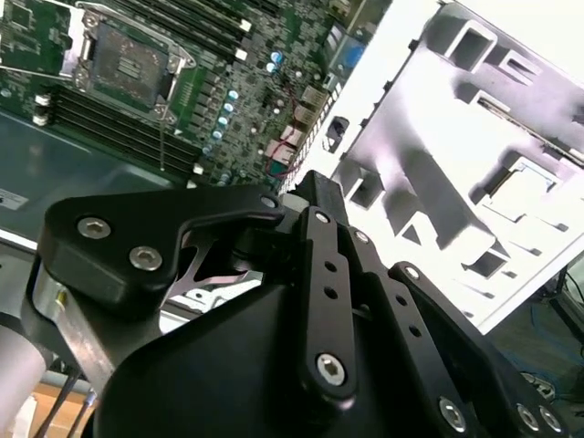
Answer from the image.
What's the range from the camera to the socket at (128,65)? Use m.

0.313 metres

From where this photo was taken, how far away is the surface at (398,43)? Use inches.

6.5 inches

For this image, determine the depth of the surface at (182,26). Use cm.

29.6 centimetres

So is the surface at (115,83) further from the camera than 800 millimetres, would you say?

no

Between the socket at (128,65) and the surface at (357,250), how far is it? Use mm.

292 millimetres

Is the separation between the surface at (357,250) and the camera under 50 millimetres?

no

